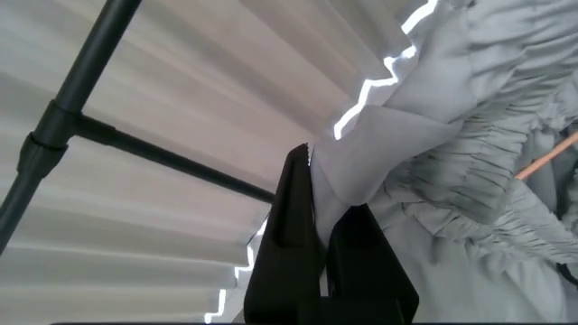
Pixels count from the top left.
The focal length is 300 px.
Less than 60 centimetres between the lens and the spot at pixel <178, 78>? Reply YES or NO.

NO

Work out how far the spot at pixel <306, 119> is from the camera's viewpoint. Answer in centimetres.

Close to 136.9 centimetres.

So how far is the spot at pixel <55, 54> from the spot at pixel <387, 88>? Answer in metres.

That's roughly 1.234 metres.

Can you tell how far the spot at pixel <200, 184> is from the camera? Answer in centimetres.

Estimated at 121.2 centimetres.

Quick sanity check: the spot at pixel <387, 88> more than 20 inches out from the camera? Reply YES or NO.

YES

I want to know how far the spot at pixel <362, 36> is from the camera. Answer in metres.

1.248 metres from the camera.

